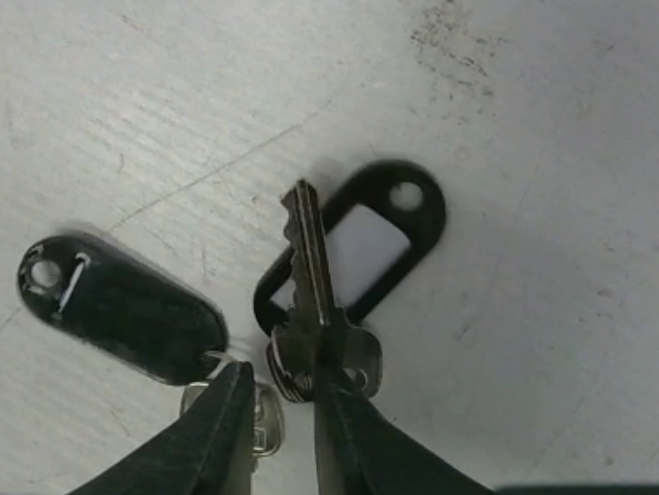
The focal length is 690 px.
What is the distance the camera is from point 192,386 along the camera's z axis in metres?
0.16

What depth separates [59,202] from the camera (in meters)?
0.15

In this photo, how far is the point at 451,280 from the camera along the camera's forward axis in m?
0.14

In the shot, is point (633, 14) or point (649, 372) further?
point (649, 372)

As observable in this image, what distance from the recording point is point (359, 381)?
0.14m

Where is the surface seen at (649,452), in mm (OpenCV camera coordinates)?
(68, 44, 146)

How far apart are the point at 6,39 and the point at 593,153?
0.12m

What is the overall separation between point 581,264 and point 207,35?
0.274 ft

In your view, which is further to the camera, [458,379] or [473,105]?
[458,379]

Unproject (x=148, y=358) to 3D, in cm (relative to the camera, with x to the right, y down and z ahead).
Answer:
(-4.2, 2.6, 15.4)

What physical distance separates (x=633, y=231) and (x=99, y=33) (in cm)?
10.8

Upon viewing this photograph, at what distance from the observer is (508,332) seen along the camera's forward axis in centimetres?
14.2

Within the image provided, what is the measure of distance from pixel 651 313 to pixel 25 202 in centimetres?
13.3

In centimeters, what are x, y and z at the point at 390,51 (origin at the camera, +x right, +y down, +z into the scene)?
(1.1, -3.5, 12.6)

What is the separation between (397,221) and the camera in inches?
5.37

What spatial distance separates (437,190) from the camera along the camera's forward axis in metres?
0.13

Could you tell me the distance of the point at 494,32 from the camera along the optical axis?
0.12m

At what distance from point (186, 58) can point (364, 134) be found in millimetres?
37

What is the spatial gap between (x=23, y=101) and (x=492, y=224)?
0.10 m

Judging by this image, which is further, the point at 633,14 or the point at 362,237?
the point at 362,237

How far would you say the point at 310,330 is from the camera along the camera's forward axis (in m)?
0.14
